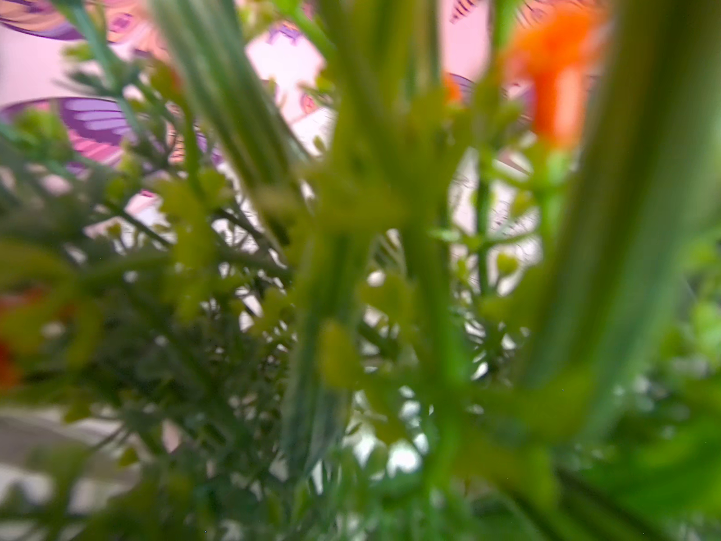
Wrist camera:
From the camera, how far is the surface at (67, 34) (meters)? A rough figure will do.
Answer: around 0.33 m
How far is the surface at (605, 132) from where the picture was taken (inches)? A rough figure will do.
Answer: around 2 in
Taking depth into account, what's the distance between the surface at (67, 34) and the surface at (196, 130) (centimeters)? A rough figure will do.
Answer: around 42 cm
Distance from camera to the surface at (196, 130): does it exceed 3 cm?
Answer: yes
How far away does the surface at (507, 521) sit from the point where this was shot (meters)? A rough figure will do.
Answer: around 0.07 m
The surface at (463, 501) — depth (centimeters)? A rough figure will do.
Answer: around 7 cm
